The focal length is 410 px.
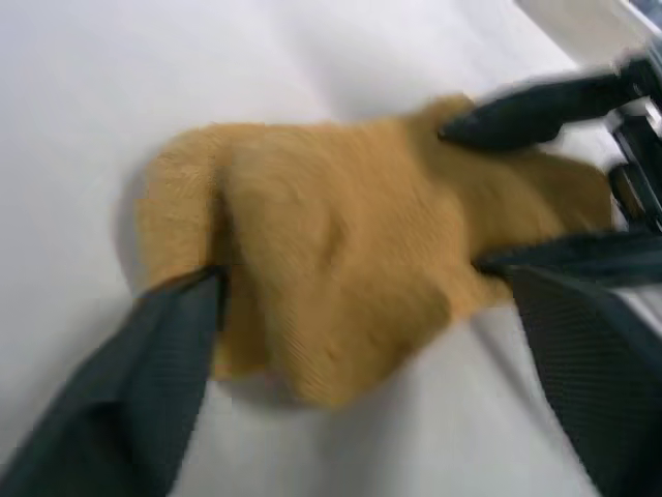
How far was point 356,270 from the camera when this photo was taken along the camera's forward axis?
11.0 centimetres

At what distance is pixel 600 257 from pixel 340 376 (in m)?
0.094

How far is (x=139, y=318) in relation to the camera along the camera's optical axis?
0.235 ft

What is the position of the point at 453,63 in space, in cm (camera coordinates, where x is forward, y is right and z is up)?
(23.5, 7.0, 10.9)

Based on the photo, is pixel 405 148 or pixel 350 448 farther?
pixel 405 148

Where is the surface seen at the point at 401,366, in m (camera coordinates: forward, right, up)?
(0.109, 0.018, -0.030)

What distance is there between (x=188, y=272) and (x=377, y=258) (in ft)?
0.168

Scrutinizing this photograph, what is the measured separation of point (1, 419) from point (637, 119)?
0.696ft

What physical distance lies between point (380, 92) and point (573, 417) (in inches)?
6.05

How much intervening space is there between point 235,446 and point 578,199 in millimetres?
157

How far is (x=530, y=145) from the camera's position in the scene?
17.2 centimetres

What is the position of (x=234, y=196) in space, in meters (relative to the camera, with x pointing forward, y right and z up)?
(0.097, -0.023, 0.013)

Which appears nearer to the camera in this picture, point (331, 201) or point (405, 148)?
point (331, 201)

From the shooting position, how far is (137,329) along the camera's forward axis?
68 mm

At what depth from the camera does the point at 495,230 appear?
0.150 meters

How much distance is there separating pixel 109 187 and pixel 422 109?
125mm

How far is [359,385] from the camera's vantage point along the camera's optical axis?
9.9 cm

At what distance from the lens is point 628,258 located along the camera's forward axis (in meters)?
0.128

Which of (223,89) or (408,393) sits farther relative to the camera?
(223,89)

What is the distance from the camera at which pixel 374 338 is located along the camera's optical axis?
0.347ft

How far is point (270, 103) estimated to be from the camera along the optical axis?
154 mm
